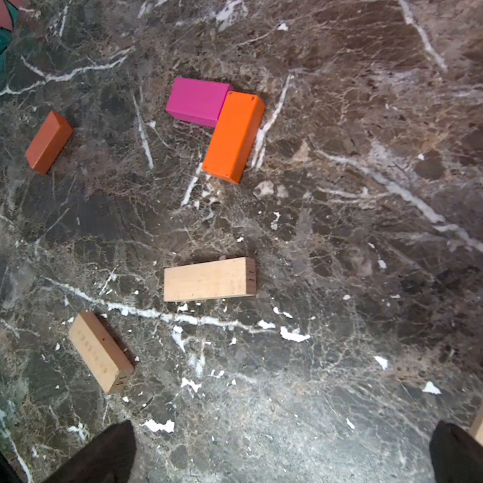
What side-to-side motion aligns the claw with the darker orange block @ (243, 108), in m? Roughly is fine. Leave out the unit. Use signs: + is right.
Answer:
-0.03
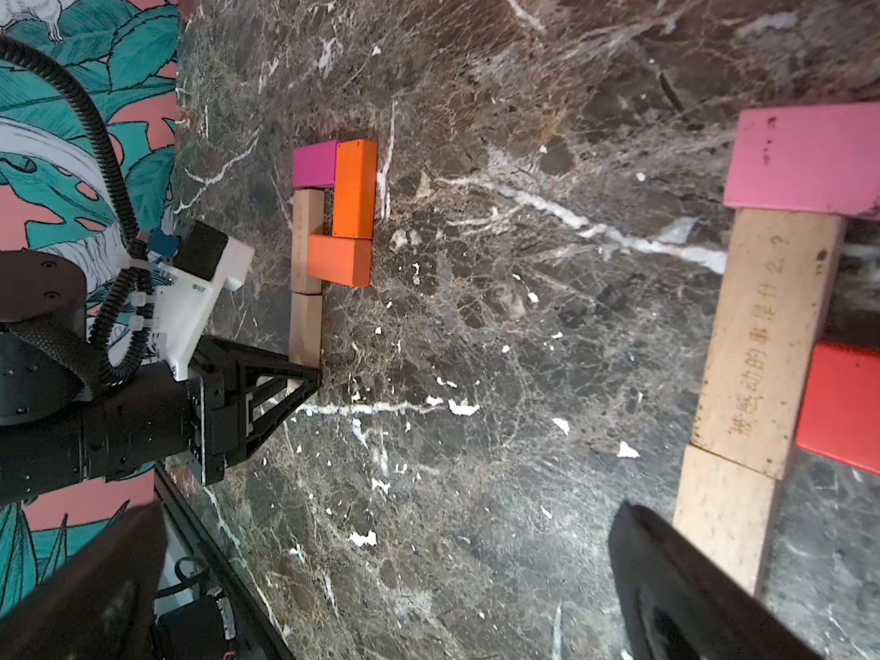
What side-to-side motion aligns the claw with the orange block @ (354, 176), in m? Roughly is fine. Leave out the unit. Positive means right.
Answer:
-0.02
